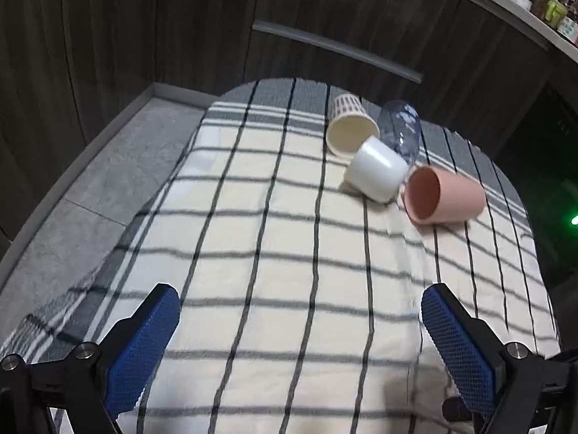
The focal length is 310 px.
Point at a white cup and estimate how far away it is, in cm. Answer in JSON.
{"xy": [377, 169], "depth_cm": 35.9}
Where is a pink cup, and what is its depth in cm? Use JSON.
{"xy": [445, 196], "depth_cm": 34.5}
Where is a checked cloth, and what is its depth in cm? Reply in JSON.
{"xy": [284, 262], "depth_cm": 30.9}
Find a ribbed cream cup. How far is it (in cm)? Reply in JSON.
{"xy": [349, 124], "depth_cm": 41.0}
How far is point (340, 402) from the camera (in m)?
0.226
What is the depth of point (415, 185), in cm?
40.0
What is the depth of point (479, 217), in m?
0.437
